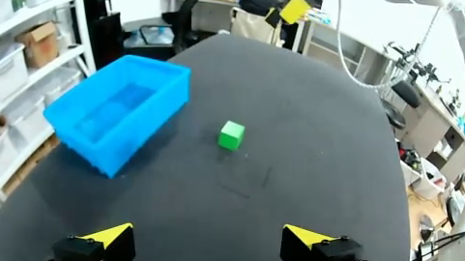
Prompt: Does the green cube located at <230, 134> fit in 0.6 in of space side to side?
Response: Nope

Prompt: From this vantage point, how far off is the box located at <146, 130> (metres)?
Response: Roughly 0.308 m from the viewpoint.

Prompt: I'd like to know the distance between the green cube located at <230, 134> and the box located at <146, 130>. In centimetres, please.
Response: Estimated: 13.0 cm.

